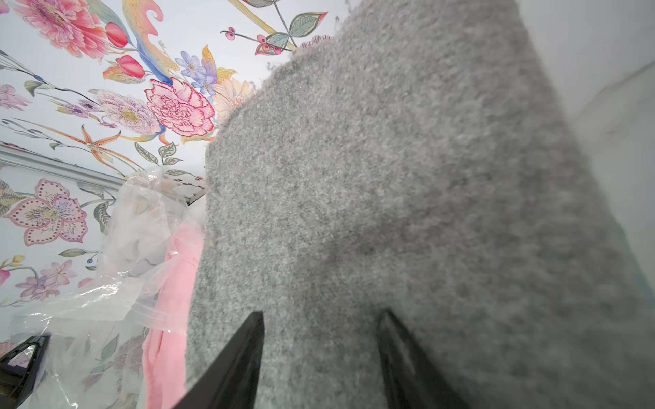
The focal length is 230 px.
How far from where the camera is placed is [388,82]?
0.339ft

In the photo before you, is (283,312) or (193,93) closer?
(283,312)

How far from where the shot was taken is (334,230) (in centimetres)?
10.5

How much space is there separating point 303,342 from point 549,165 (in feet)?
0.344

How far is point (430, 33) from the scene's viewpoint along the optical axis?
9.9cm

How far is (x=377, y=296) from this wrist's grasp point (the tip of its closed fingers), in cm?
2.7

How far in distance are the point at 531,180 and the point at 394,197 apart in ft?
0.131

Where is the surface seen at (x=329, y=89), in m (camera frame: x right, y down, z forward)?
(0.005, -0.058, 0.134)

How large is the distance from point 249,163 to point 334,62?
0.280ft

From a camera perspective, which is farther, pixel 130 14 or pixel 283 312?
pixel 130 14

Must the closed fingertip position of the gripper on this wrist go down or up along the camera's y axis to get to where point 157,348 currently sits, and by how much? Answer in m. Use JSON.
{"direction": "down", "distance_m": 0.240}

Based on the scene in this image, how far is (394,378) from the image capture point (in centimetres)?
7.7

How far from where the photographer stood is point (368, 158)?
3.98 inches

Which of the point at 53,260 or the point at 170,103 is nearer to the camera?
the point at 170,103

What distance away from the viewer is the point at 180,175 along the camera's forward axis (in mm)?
696

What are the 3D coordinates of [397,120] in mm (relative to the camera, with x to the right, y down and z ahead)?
(32, -29, 95)

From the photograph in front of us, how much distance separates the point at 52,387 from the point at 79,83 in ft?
1.541

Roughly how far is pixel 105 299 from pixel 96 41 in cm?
36.2

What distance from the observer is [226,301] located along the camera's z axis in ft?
0.476

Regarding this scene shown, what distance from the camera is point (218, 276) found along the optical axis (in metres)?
0.157

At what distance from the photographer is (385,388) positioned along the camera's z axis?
0.083 metres

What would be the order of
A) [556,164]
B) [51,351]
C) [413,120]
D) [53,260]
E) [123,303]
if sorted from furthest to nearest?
1. [53,260]
2. [51,351]
3. [123,303]
4. [413,120]
5. [556,164]

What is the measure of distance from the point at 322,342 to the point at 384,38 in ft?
0.441

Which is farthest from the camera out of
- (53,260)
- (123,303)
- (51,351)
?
(53,260)

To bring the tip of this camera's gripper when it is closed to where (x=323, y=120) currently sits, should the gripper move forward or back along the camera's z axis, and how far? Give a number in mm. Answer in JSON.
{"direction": "forward", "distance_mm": 36}

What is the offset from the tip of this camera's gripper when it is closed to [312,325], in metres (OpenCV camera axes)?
(-0.004, 0.001, 0.003)

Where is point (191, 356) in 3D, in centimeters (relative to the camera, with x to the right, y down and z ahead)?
(-8.5, 9.9, 15.1)
